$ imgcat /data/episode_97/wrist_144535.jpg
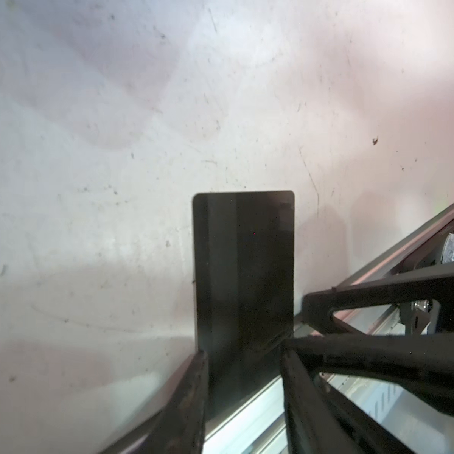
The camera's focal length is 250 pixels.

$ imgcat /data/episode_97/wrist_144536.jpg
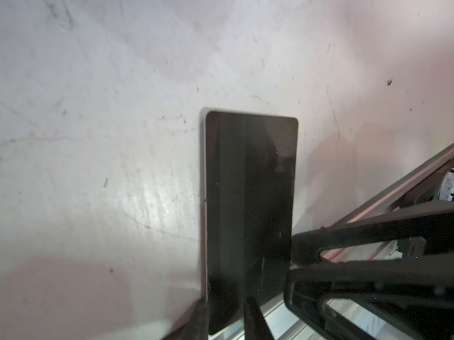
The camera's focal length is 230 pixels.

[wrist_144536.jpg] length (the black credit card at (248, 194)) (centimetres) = 8.7
